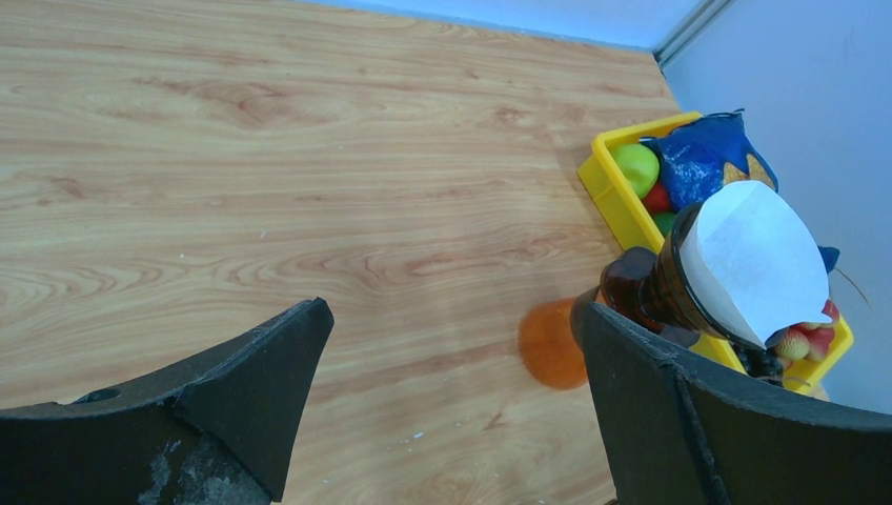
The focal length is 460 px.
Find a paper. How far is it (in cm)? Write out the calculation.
Position in the image: (751, 257)
Edges: (722, 188), (779, 328)
Span in the image = sqrt((779 - 722)^2 + (328 - 188)^2) = 151 px
True span: about 9.1 cm
Distance from the camera = focal length * true span / span in the image = 460 * 9.1 / 151 = 27.7 cm
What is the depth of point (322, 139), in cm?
46.2
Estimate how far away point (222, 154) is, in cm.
41.3
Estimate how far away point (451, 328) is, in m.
0.43
